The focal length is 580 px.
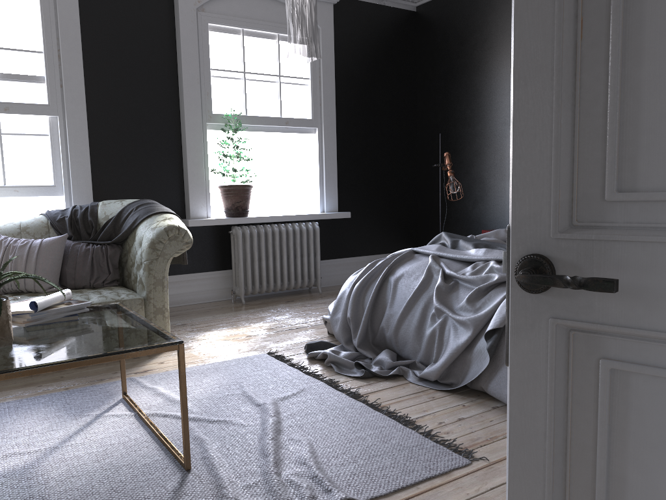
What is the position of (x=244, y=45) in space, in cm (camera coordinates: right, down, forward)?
(-95, -232, 618)

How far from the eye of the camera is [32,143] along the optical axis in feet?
17.1

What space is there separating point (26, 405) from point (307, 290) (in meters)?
3.93

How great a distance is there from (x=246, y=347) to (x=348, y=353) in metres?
0.92

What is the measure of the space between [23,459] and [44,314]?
0.65 m

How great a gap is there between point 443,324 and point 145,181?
144 inches

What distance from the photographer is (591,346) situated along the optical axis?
3.61 ft

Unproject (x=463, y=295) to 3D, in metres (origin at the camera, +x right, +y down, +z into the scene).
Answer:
(0.79, 0.21, 3.50)

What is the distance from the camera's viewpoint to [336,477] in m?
2.34

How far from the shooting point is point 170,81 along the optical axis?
587 cm

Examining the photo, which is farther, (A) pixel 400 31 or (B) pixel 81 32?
(A) pixel 400 31

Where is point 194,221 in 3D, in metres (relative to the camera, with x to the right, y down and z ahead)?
(-1.40, -0.40, 5.83)

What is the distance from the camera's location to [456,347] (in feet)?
10.8

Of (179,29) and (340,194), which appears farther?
(340,194)

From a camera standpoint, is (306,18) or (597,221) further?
(306,18)

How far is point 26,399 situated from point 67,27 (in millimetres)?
3492

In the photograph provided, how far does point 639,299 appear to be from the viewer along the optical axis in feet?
3.34

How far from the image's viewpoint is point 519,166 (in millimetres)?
1138

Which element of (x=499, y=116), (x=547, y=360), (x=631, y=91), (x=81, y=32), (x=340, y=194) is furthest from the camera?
(x=340, y=194)

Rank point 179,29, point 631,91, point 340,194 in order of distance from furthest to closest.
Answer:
point 340,194, point 179,29, point 631,91

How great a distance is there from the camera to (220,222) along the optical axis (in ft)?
19.6

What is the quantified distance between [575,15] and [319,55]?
2.17m

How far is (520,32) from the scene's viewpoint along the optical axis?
1.11 metres
